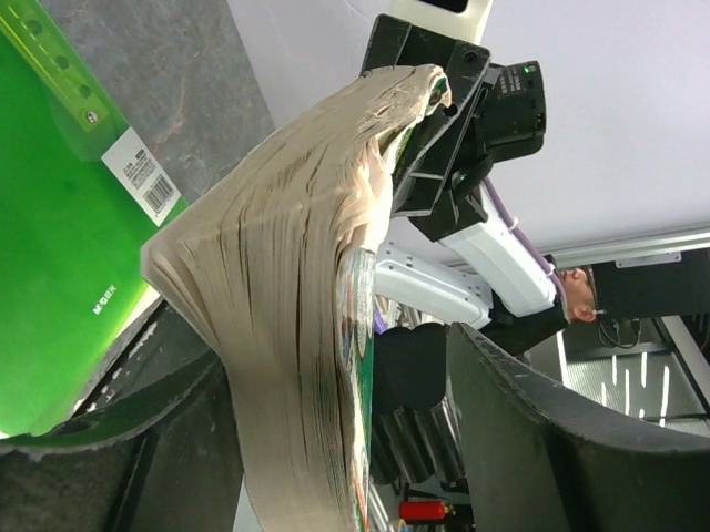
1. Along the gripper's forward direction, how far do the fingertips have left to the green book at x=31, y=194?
About 15.1 centimeters, forward only.
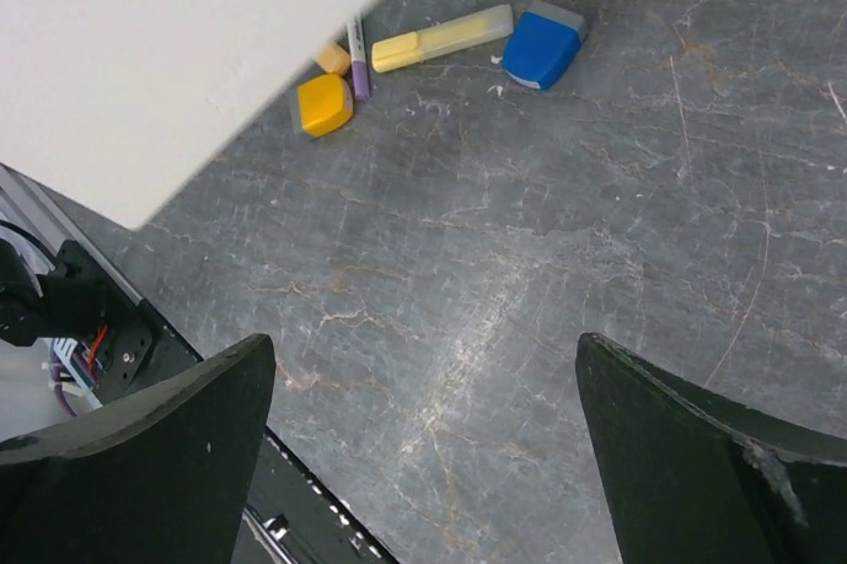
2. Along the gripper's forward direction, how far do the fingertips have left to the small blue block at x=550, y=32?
About 27.7 centimeters, forward only.
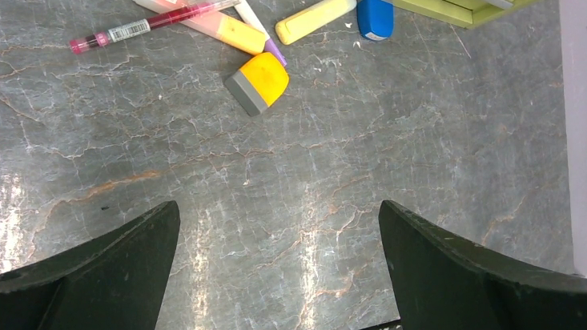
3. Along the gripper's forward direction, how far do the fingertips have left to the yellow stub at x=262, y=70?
About 18.8 centimeters, forward only.
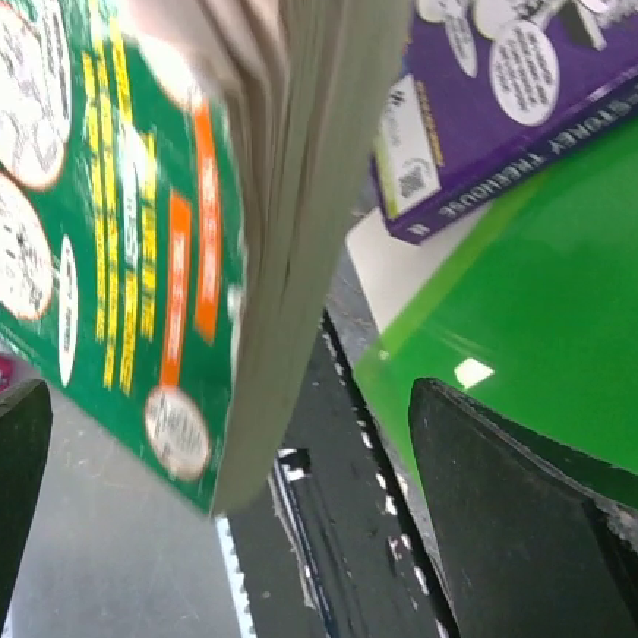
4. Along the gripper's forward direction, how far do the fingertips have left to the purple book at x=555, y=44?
About 14.7 centimeters, forward only.
